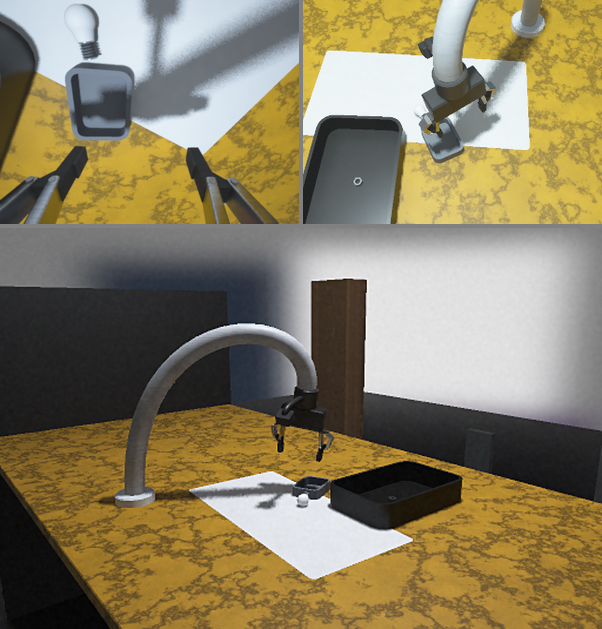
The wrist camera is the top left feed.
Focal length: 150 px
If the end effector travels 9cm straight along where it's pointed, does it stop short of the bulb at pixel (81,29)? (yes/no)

No.

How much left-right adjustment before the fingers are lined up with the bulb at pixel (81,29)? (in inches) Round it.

Left by 2in.

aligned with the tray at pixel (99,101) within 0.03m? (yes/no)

No.

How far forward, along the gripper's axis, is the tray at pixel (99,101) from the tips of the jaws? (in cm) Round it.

7cm.

